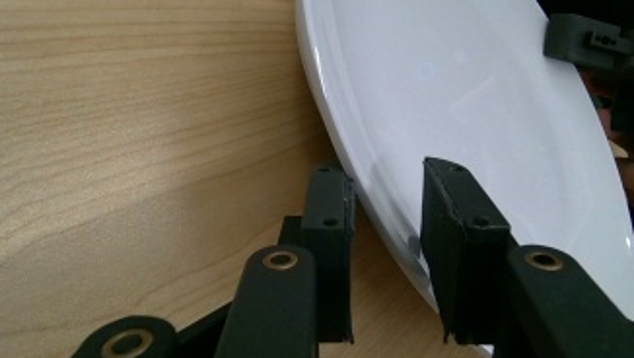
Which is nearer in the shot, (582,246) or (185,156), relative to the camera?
(185,156)

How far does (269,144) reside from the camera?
14.2 cm

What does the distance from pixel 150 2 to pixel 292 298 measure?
11.8 cm

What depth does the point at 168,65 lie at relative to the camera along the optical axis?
0.133m

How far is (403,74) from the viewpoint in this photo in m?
0.175

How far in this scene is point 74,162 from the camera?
0.106m

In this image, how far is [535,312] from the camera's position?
0.183 ft

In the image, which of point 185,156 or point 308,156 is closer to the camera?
point 185,156

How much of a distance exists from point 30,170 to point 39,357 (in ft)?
0.132

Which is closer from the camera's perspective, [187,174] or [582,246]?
[187,174]

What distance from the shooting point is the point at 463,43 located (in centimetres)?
20.7

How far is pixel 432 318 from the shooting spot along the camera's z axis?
15.0 cm

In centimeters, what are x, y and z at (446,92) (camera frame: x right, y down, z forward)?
(6.0, -4.0, 19.0)

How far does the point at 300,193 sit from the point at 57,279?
70 millimetres

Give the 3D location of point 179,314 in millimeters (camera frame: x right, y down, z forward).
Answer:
(-32, 32, 104)

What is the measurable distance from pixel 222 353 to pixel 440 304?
1.98 inches

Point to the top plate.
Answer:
(454, 55)

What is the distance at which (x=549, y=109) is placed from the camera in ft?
0.739
